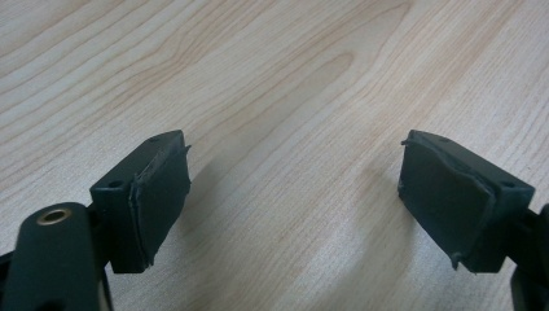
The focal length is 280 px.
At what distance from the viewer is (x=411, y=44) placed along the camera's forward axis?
143 mm

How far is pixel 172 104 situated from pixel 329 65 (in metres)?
0.079

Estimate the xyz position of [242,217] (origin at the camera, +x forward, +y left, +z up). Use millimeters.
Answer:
(118, 13, -26)

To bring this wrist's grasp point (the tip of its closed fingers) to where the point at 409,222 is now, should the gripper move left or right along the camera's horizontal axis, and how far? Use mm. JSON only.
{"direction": "right", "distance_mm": 47}

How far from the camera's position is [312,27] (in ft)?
0.486

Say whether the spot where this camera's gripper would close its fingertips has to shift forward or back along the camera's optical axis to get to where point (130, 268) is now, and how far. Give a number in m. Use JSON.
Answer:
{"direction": "back", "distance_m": 0.039}

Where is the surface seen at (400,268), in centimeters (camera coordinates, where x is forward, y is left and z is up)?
(11.3, -5.1, -4.6)

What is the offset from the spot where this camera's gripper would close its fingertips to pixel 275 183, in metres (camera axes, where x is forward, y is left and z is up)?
(0.011, 0.010, -0.010)

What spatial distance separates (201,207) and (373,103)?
0.093 metres

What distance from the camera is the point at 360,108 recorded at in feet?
0.436

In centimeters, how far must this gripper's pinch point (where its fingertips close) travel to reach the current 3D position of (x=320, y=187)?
1.9

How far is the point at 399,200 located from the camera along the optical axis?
121 mm

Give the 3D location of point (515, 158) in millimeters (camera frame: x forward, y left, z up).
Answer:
(124, -107, -1)

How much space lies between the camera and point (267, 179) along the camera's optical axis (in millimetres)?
123

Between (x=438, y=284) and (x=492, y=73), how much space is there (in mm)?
104

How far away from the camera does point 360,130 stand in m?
0.129

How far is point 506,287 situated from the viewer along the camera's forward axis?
0.096 metres

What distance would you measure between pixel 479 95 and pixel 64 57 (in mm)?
206

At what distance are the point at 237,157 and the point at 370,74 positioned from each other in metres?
0.077

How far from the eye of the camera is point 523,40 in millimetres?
143

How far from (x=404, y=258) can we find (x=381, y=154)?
44 mm

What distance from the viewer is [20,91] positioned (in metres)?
0.135
